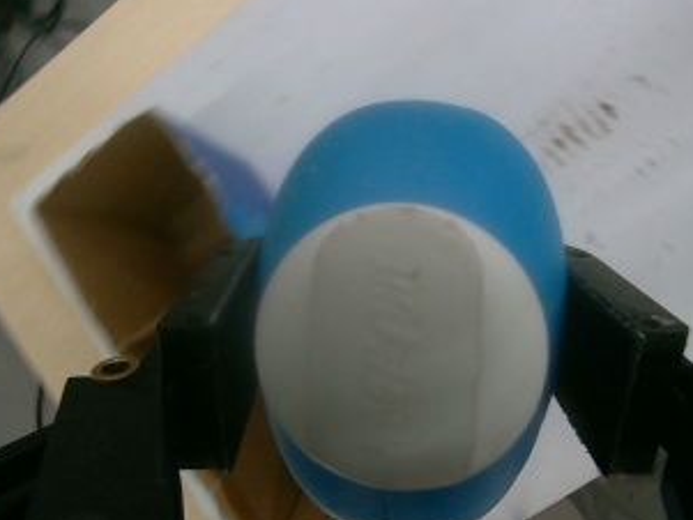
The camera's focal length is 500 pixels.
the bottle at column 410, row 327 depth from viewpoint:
7 centimeters
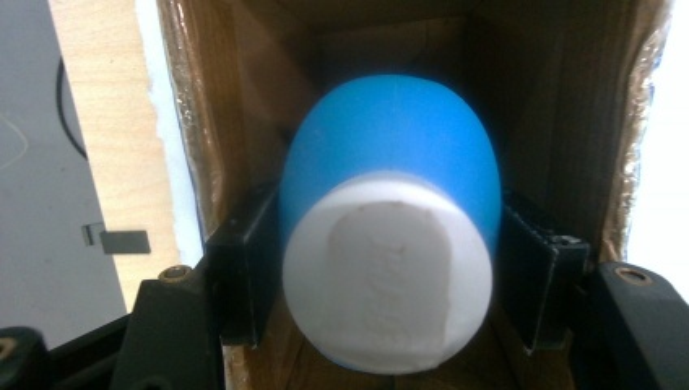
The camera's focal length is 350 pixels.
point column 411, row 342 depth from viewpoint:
7 centimeters
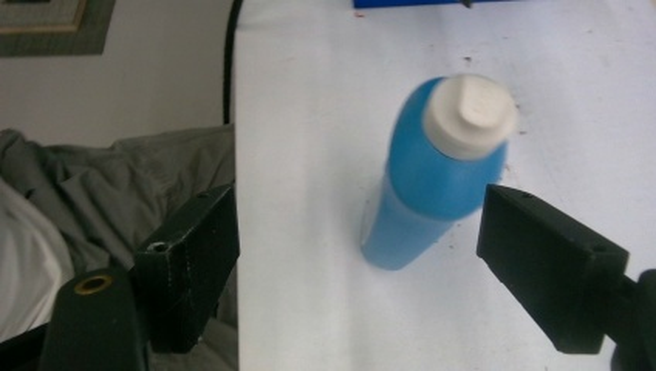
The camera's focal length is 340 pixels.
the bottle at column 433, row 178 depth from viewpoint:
14 centimeters
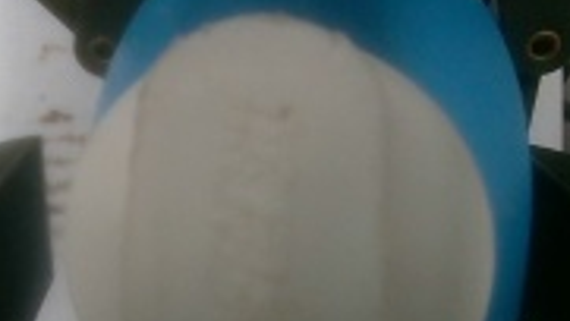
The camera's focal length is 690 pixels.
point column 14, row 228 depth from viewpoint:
9 centimeters
